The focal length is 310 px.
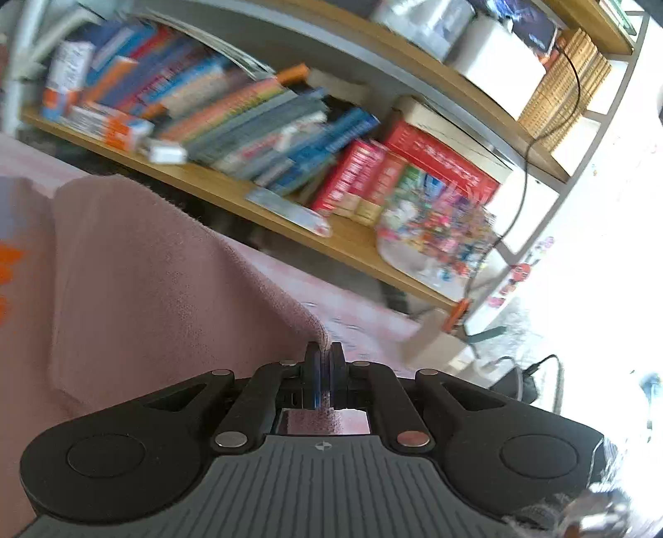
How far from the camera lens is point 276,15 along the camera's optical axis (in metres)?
0.34

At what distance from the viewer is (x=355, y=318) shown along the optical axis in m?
0.41

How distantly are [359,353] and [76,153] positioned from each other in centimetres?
61.5

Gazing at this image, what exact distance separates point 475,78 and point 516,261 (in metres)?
0.27

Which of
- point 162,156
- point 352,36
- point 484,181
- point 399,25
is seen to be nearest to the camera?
point 399,25

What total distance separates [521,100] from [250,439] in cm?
43.9

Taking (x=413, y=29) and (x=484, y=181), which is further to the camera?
(x=484, y=181)

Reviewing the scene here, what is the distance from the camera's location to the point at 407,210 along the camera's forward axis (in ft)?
1.40

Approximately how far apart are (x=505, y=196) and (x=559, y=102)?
0.20 m

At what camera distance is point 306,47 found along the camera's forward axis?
0.45 meters

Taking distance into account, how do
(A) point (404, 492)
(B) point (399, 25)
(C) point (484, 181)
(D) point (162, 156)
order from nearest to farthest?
(A) point (404, 492), (B) point (399, 25), (D) point (162, 156), (C) point (484, 181)

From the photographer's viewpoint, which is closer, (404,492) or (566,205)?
(404,492)

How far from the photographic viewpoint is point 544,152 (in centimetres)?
32.3

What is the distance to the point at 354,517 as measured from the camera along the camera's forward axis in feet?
0.12

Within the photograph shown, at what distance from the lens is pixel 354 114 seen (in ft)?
1.33

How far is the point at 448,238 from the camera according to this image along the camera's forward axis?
434 millimetres

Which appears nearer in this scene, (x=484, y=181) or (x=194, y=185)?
(x=194, y=185)

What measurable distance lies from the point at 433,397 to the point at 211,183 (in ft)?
1.41

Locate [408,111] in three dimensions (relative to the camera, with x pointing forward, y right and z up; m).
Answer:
(0.385, 0.126, 0.235)

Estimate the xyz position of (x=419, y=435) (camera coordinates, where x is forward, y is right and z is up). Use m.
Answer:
(0.056, 0.021, -0.033)

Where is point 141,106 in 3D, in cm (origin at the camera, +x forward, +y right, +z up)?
(38.2, -28.7, 27.4)

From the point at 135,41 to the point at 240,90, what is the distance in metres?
0.22

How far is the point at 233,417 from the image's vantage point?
6.4 centimetres
